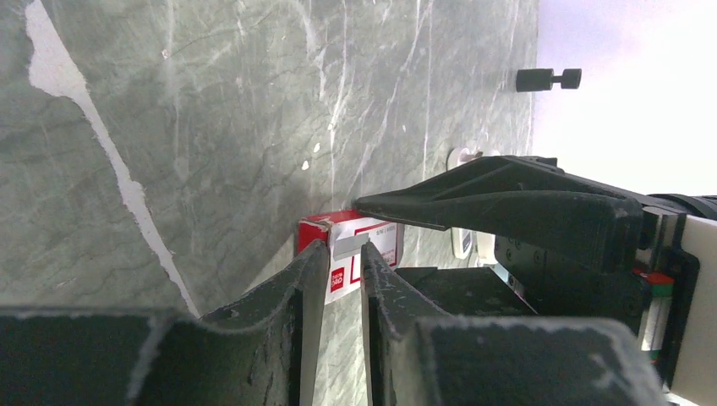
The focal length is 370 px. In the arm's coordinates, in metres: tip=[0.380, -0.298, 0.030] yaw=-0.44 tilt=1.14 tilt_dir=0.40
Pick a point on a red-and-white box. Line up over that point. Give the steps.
Red-and-white box: pixel (342, 228)
Going straight down, the gripper lands at: (297, 239)
Gap right in the image ≈ 0.012 m
Gap up in the image ≈ 0.006 m
Image right, in the arm's axes = (cos(yaw), sin(yaw)) = (cos(-0.44), sin(-0.44)) = (0.905, -0.426)
Image up, in the arm's axes = (-sin(yaw), cos(yaw)) = (0.426, 0.905)
Move = gap right * image right + gap up * image up = 0.012 * (0.905, -0.426) + 0.006 * (0.426, 0.905) = (0.013, 0.000) m
Target = tip + move = (0.380, -0.298) + (0.013, 0.000) = (0.393, -0.298) m
Distance to move = sqrt(0.013^2 + 0.000^2) = 0.013 m
Lined up before the move (within 0.02 m)? 0.013 < 0.02, so yes
